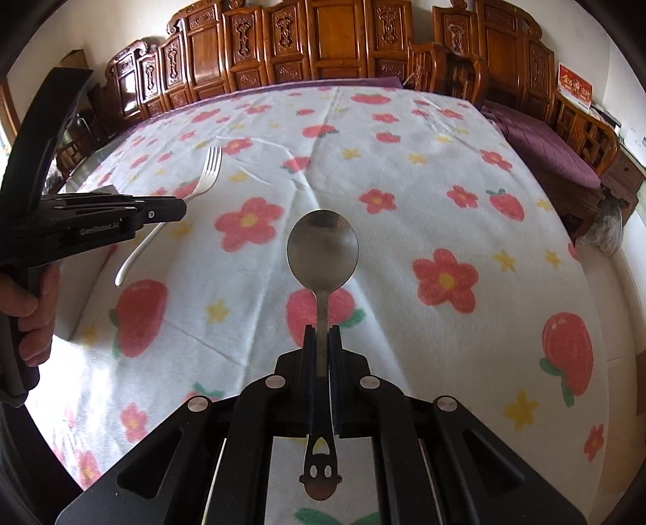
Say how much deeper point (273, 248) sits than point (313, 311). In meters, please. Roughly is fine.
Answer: 0.03
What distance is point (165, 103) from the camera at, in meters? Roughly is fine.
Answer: 1.04
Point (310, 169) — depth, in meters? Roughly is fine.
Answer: 0.26
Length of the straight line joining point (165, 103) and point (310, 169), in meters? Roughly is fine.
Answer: 1.54
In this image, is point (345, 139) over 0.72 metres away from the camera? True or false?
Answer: false
